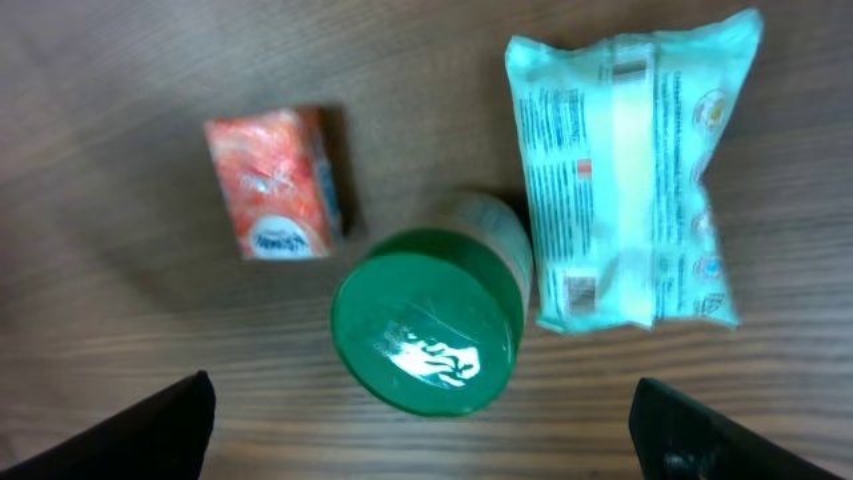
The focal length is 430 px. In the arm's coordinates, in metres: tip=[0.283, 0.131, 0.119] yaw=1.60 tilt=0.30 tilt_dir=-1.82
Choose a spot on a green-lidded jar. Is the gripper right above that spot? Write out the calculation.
Green-lidded jar: at (431, 300)
Going straight down, the gripper lands at: (464, 303)
Gap right in the picture ≈ -0.011 m
Gap up in the picture ≈ -0.001 m
Picture right, in the arm's axes = (cos(yaw), sin(yaw)) = (cos(1.60), sin(1.60)) = (-0.029, 1.000)
Picture up, in the arm's axes = (-sin(yaw), cos(yaw)) = (-1.000, -0.029)
Move = gap right · picture right + gap up · picture up = -0.011 · (-0.029, 1.000) + (-0.001) · (-1.000, -0.029) = (0.001, -0.011) m
Target = tip + move = (0.283, 0.131) + (0.001, -0.011) = (0.284, 0.120) m
Length of the move = √(0.001² + (-0.011)²) = 0.011 m
Lined up (within 0.02 m)? 0.011 < 0.02, so yes
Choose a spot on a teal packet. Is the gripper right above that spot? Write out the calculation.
Teal packet: at (623, 102)
Going straight down, the gripper lands at: (464, 303)
Gap right in the picture ≈ 0.043 m
Gap up in the picture ≈ 0.059 m
Picture right, in the arm's axes = (cos(yaw), sin(yaw)) = (cos(1.60), sin(1.60)) = (-0.029, 1.000)
Picture up, in the arm's axes = (-sin(yaw), cos(yaw)) = (-1.000, -0.029)
Move = gap right · picture right + gap up · picture up = 0.043 · (-0.029, 1.000) + 0.059 · (-1.000, -0.029) = (-0.060, 0.041) m
Target = tip + move = (0.283, 0.131) + (-0.060, 0.041) = (0.223, 0.172) m
Length of the move = √((-0.060)² + 0.041²) = 0.073 m
Lined up (within 0.02 m)? 0.073 ≥ 0.02, so no
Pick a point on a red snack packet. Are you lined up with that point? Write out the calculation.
Red snack packet: at (271, 162)
Going straight down, the gripper lands at: (464, 303)
Gap right in the picture ≈ -0.106 m
Gap up in the picture ≈ 0.029 m
Picture right, in the arm's axes = (cos(yaw), sin(yaw)) = (cos(1.60), sin(1.60)) = (-0.029, 1.000)
Picture up, in the arm's axes = (-sin(yaw), cos(yaw)) = (-1.000, -0.029)
Move = gap right · picture right + gap up · picture up = -0.106 · (-0.029, 1.000) + 0.029 · (-1.000, -0.029) = (-0.026, -0.107) m
Target = tip + move = (0.283, 0.131) + (-0.026, -0.107) = (0.257, 0.024) m
Length of the move = √((-0.026)² + (-0.107)²) = 0.110 m
Lined up (within 0.02 m)? 0.110 ≥ 0.02, so no
